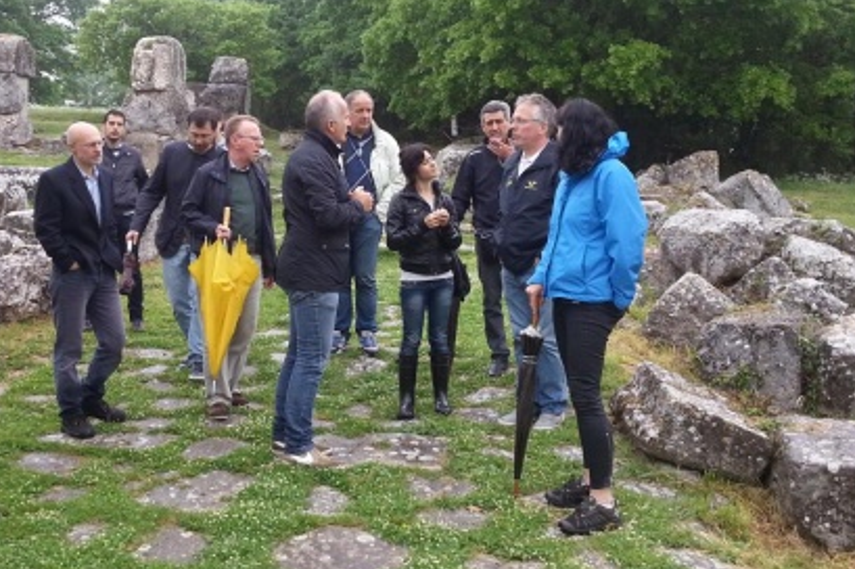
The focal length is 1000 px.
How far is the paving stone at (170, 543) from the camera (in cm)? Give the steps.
Edge pixels: (141, 543), (204, 549)
True size ≈ 32.4 cm
Apparent size = √((204 − 141)² + (549 − 543)²) = 63 px
Distance = focal length × true size ÷ apparent size = 1000 × 32.4 ÷ 63 = 514.3 cm
